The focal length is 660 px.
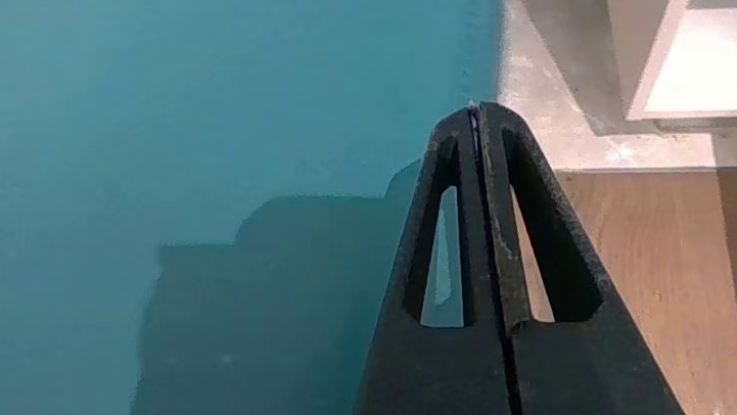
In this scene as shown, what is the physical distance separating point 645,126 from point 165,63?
2.497ft

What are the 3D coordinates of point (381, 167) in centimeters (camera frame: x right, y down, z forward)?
(0.4, -1.2, 18.4)

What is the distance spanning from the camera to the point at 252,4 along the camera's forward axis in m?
0.21

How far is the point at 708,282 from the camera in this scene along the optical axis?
73.5 cm

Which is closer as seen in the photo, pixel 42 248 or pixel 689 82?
pixel 42 248

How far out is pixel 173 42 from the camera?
0.21m

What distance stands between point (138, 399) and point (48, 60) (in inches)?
4.52

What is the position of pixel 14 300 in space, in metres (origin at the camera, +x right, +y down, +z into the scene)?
(-0.096, 0.025, 0.190)

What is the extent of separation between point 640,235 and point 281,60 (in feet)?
2.21

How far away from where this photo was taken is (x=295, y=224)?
0.18m

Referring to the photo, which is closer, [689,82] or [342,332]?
[342,332]

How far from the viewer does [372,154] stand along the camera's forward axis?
0.19 metres

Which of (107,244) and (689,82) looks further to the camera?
(689,82)

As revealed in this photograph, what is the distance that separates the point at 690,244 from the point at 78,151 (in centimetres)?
73.0

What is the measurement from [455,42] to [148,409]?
0.430 feet

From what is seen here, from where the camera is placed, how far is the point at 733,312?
717mm

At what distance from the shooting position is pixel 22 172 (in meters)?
0.20

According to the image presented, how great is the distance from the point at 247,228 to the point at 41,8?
0.374 ft

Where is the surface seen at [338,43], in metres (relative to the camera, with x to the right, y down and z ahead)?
(-0.009, -0.051, 0.202)

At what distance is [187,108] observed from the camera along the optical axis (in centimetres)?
20.3

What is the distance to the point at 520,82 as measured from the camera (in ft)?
2.91
